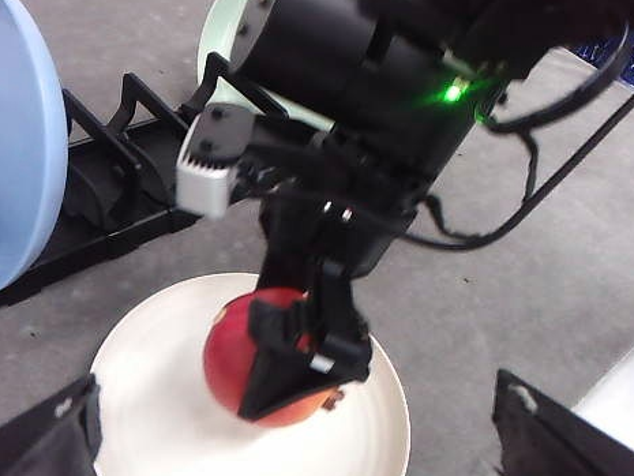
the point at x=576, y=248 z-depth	0.621 meters.
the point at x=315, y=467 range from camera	0.390 meters.
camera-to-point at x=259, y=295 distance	0.335 meters.
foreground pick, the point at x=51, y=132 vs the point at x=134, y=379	The point at x=51, y=132.
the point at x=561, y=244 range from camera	0.619 meters.
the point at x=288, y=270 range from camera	0.335 meters.
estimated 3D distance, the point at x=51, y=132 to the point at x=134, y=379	0.164 meters.
